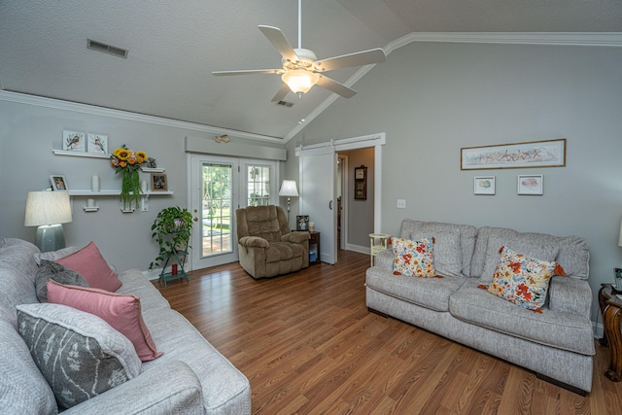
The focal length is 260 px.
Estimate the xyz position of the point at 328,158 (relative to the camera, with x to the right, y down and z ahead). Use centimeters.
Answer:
(30, -87, 473)

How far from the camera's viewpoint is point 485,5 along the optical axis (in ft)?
7.80

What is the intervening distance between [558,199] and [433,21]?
2308 mm

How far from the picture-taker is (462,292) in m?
2.36

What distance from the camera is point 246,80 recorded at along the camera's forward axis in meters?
3.65

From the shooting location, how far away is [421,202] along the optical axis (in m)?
3.60

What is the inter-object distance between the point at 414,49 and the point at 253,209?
3.38m

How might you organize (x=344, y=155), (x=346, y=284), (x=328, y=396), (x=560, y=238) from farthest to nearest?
(x=344, y=155) → (x=346, y=284) → (x=560, y=238) → (x=328, y=396)

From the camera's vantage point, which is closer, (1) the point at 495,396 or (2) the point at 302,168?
(1) the point at 495,396

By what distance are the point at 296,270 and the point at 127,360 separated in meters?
3.39

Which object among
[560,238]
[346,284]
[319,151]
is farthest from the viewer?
[319,151]

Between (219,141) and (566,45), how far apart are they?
14.8 feet

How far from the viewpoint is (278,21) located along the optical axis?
9.45 feet

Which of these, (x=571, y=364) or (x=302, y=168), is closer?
(x=571, y=364)

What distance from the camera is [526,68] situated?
9.06 ft

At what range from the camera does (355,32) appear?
335 centimetres

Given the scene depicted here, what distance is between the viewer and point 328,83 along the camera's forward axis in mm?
2074

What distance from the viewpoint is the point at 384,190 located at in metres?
3.99

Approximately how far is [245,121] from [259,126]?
330 millimetres

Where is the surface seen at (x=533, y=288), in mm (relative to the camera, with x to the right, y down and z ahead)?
(1726, 627, 2057)

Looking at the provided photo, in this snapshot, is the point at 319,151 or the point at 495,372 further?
the point at 319,151

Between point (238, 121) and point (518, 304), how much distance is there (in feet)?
14.6

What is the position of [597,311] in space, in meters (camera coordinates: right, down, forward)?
(2.66, 0.96, 2.46)
